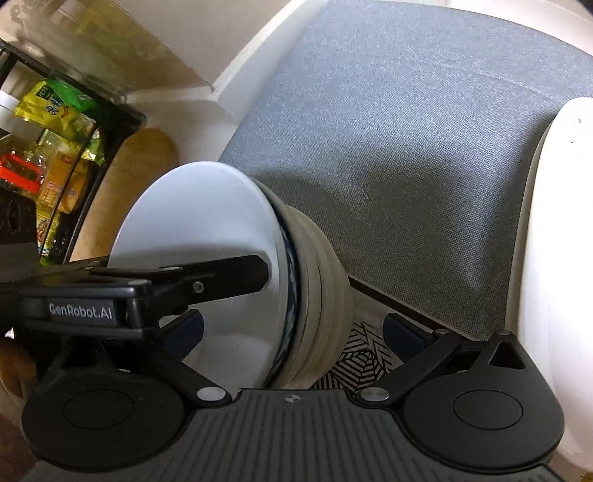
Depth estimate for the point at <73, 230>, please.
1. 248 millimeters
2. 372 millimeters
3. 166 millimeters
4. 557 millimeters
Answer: 2
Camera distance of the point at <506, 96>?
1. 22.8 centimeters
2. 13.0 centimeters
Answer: 2
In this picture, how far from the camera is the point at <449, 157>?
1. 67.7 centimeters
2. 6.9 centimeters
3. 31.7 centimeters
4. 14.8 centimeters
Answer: 4
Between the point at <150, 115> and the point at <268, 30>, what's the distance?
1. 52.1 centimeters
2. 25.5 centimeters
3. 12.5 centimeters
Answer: 2
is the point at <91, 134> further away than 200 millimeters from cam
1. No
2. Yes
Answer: 2
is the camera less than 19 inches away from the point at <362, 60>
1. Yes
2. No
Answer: 1
